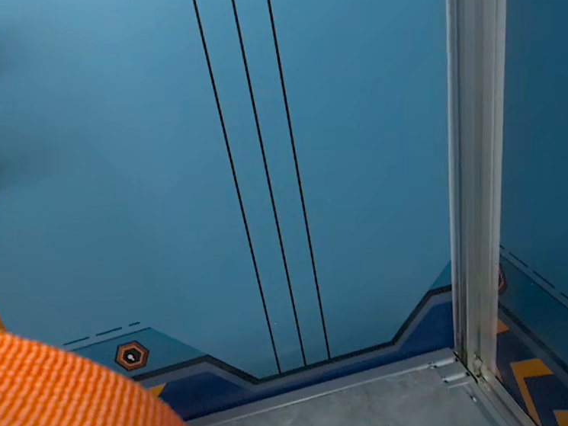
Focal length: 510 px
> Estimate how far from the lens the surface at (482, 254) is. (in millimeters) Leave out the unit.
670
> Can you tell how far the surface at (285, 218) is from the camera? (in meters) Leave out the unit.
0.632
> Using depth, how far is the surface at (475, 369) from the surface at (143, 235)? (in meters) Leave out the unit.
0.478
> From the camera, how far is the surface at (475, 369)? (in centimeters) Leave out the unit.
71.9
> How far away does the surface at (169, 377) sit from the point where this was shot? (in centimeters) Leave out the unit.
67.4
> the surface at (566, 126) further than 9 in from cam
Yes.
